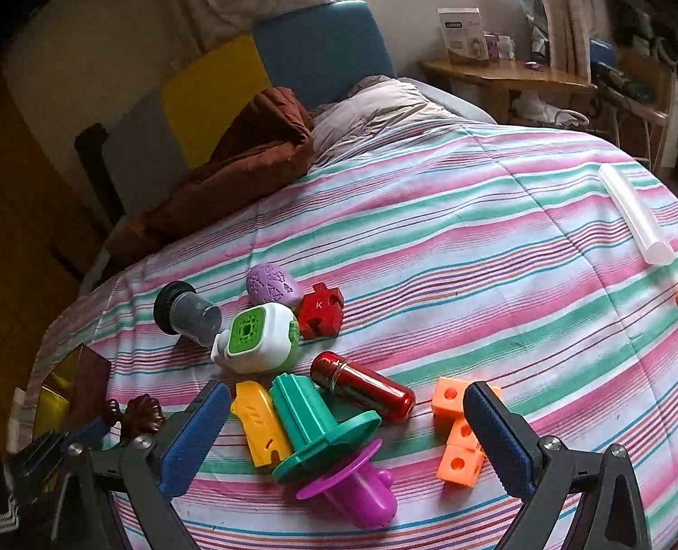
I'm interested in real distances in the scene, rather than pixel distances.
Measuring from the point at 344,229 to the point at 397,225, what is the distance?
0.056m

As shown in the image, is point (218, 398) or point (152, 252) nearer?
point (218, 398)

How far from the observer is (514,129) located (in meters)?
0.351

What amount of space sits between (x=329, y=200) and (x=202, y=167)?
41.0cm

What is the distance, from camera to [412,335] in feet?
0.643

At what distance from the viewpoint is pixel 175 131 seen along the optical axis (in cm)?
74.8

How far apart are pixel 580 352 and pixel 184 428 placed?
0.758 feet

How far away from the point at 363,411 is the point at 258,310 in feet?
0.342

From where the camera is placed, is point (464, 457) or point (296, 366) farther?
point (296, 366)

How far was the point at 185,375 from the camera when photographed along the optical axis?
0.765 ft

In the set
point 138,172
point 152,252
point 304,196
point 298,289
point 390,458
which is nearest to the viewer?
point 390,458

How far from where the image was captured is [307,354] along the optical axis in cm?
21.2

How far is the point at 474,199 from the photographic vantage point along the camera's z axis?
0.269 meters

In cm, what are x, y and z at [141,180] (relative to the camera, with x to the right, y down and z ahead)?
(-74.8, -38.0, 82.8)

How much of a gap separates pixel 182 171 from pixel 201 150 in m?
0.108

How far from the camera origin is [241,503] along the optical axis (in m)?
0.140

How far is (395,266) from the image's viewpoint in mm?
244

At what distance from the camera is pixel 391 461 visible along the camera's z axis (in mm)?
140

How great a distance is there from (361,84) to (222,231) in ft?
2.132

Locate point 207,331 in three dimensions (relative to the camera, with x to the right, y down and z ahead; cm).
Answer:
(-12.2, 5.0, 23.5)

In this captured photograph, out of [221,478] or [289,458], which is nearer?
[289,458]

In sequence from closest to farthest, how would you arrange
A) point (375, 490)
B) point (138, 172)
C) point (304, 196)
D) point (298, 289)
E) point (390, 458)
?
point (375, 490)
point (390, 458)
point (298, 289)
point (304, 196)
point (138, 172)

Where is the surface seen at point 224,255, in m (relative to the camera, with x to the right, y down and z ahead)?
(-0.148, -0.027, 0.342)
